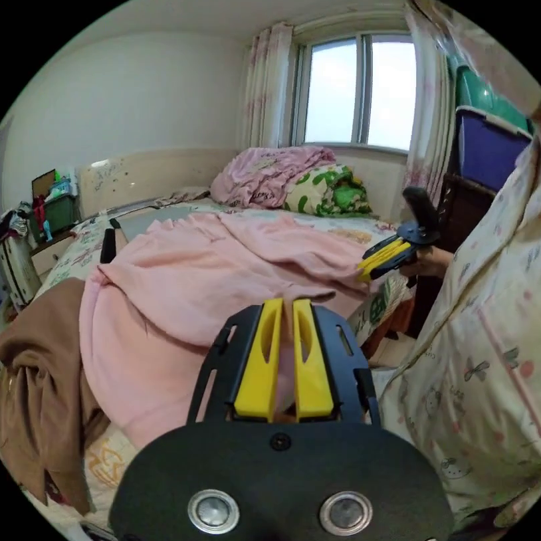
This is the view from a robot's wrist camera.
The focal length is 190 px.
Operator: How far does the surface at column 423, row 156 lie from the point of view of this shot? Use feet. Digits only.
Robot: 4.1
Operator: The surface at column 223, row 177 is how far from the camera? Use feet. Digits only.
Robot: 6.7
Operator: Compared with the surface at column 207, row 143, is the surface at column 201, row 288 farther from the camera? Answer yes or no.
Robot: no
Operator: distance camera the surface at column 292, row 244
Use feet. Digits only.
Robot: 2.3
